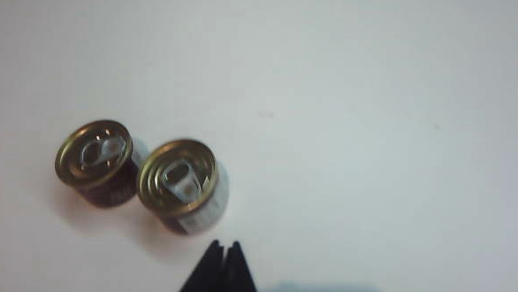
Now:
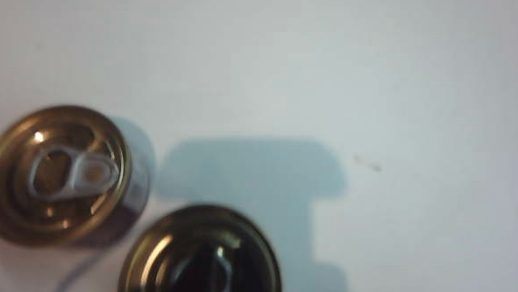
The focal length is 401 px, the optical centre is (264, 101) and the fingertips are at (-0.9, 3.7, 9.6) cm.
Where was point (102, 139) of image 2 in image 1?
[116, 133]
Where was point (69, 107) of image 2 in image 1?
[97, 122]
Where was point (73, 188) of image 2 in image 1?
[104, 155]
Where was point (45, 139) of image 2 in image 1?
[88, 138]
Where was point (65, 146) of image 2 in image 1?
[98, 140]
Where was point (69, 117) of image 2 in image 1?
[98, 127]
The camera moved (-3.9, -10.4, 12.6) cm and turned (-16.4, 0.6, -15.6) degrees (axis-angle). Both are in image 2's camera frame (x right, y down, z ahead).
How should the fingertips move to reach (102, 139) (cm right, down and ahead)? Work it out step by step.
Same point in image 1: (116, 133)
Lens distortion: small
With the camera's turn undone = (116, 133) rotated by (16.4, -0.6, 15.6) degrees = (119, -25)
Parallax in y = -25 - 139 = -164 px
Pixels from centre = -25 - 101 = -126 px
Depth = (focal length * move down - pixels from centre * move ahead) / parallax = (401 * (-10.4) - (-126) * 12.6) / (-164) = (-4170.4 - (-1587.6)) / (-164) = -2582.8 / (-164) = 15.7 cm
Right of the camera = (x - centre x) * depth / focal length = (102 - 264) * 15.7 / 401 = -6.3 cm
Down from the camera = (y - centre y) * depth / focal length = (139 - 101) * 15.7 / 401 = 1.5 cm
From the fingertips = (right, down, depth) - fingertips = (-6.3, 1.5, 15.7) - (-0.9, 3.7, 9.6) = (-5.4, -2.2, 6.1) cm
Between the fingers? no
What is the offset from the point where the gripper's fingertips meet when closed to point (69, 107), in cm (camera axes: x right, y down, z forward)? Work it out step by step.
Same point in image 1: (97, 122)
Lens distortion: small
With the camera's turn undone = (97, 122) rotated by (16.4, -0.6, 15.6) degrees = (101, -43)
Parallax in y = -43 - 107 = -150 px
Pixels from centre = -43 - 101 = -144 px
Depth = (focal length * move down - pixels from centre * move ahead) / parallax = (401 * (-10.4) - (-144) * 12.6) / (-150) = (-4170.4 - (-1814.4)) / (-150) = -2356 / (-150) = 15.7 cm
Right of the camera = (x - centre x) * depth / focal length = (69 - 264) * 15.7 / 401 = -7.6 cm
Down from the camera = (y - centre y) * depth / focal length = (107 - 101) * 15.7 / 401 = 0.2 cm
From the fingertips = (right, down, depth) - fingertips = (-7.6, 0.2, 15.7) - (-0.9, 3.7, 9.6) = (-6.7, -3.5, 6.1) cm
Between the fingers? no
